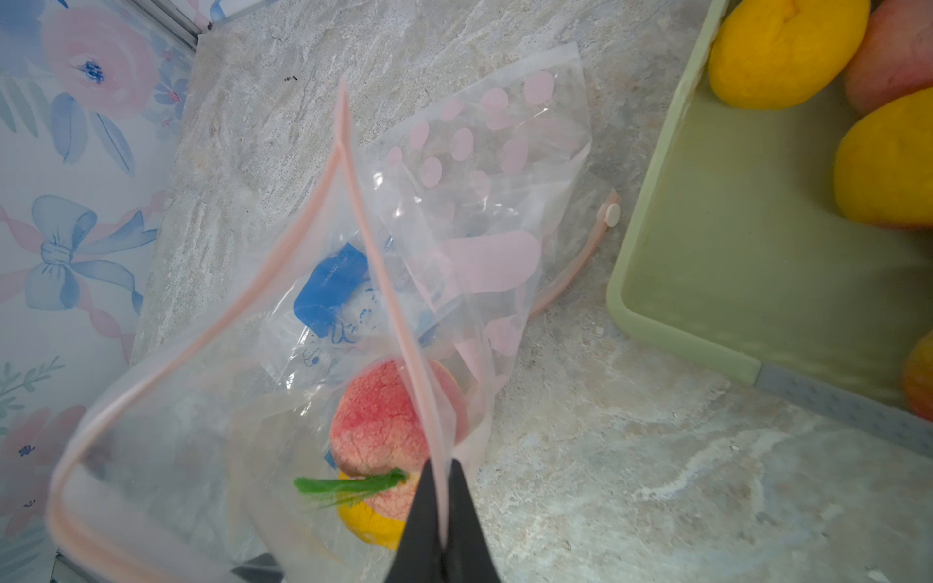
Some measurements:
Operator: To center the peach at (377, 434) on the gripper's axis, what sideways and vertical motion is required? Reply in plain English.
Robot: In the gripper frame, pointing the fingers straight at the peach at (377, 434) calls for a shift of 1.2 inches left and 1.1 inches down.
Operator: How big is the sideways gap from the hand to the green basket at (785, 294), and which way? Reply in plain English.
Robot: My estimate is 8.4 inches right.
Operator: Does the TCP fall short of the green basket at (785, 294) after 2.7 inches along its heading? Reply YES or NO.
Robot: YES
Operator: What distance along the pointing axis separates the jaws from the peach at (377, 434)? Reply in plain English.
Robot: 1.5 inches or so.
